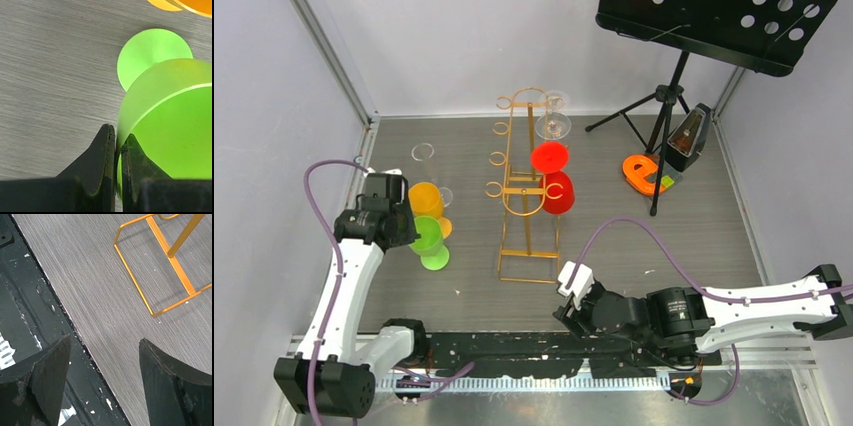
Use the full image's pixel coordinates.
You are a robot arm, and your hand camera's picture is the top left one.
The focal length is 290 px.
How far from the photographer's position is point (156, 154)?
6.80 inches

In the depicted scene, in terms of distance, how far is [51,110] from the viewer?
0.318 meters

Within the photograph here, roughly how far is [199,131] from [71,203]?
0.501ft

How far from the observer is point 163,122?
0.181 meters

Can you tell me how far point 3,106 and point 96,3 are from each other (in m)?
0.150

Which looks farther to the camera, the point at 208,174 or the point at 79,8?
the point at 79,8

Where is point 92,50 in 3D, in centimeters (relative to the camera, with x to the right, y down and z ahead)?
(-1.4, -5.7, 29.4)

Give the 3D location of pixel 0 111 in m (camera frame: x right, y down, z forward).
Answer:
(-0.116, 0.006, 0.324)

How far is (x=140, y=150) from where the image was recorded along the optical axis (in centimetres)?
10.8

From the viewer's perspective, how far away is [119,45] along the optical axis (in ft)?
0.954

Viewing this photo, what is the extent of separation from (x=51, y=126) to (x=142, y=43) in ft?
0.448

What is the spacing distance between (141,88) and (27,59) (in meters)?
0.197

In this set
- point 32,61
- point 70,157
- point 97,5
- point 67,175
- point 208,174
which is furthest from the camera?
point 70,157

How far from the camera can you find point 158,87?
12.5 centimetres

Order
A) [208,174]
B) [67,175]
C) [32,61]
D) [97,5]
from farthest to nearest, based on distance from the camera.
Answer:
[32,61] > [97,5] > [208,174] > [67,175]

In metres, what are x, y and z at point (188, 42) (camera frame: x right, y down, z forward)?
(0.084, -0.064, 0.284)

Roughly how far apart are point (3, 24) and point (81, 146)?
0.503 feet

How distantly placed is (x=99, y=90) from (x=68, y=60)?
1.78 inches

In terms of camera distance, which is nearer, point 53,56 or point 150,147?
point 150,147

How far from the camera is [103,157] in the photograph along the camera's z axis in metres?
0.101

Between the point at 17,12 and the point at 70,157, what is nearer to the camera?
the point at 17,12

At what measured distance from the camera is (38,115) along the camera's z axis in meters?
0.321

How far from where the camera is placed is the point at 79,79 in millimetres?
305
